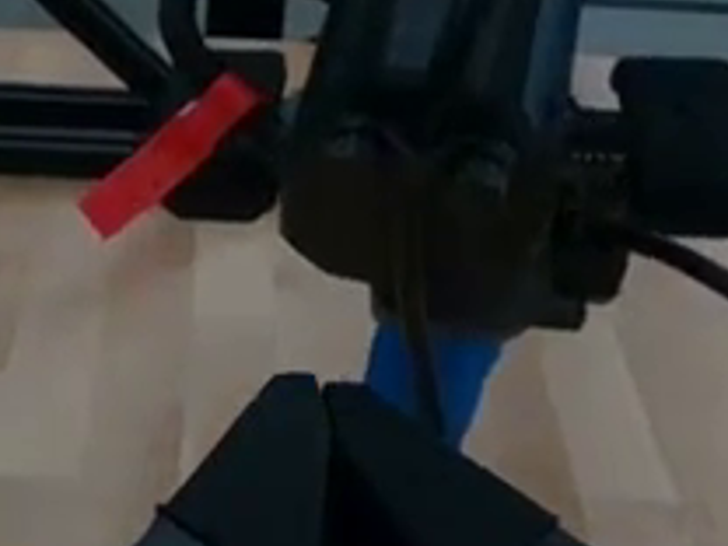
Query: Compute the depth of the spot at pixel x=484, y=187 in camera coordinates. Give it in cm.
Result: 23.4 centimeters.
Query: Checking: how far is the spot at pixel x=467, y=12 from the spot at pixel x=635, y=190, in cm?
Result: 12.8 centimeters.
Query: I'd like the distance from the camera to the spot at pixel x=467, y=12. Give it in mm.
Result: 227 millimeters.
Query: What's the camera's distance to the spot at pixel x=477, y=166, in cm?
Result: 23.4 centimeters.
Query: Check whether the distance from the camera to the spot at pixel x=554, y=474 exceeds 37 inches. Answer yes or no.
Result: No.
